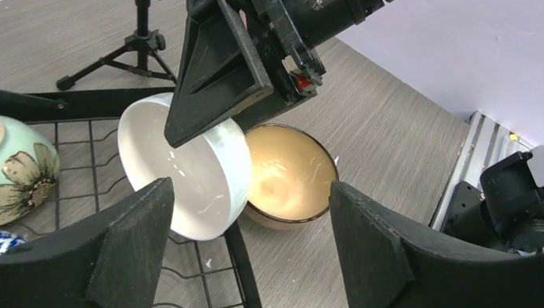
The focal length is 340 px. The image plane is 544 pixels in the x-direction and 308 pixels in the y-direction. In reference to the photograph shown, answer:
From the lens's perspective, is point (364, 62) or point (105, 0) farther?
point (364, 62)

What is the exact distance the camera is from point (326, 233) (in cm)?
43.0

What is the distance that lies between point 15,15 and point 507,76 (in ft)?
2.687

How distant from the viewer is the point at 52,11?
1.710 ft

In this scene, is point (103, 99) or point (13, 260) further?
point (103, 99)

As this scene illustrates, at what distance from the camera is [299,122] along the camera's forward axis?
0.531 m

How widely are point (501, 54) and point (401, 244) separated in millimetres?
661

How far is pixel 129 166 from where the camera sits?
276 mm

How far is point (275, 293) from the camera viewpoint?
0.371 meters

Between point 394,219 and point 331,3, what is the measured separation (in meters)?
0.149

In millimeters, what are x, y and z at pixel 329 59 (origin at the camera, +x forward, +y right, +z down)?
(655, 110, -181)

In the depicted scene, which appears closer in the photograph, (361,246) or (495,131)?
(361,246)

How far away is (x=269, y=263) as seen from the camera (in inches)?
15.27

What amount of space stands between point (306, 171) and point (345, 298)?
0.495ft

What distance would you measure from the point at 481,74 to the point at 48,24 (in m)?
0.739

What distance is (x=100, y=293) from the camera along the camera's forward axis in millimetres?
81

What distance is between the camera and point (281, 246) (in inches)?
15.89

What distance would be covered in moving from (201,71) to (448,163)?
1.641 feet

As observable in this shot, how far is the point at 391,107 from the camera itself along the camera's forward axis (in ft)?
2.027

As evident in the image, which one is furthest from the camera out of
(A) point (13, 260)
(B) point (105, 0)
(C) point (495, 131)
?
(C) point (495, 131)

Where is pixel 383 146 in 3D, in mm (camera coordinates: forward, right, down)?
(552, 177, -12)

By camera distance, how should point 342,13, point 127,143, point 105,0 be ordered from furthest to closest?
1. point 105,0
2. point 127,143
3. point 342,13

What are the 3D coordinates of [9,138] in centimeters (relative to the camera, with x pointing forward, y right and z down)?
(30.0, -24.1, -1.4)
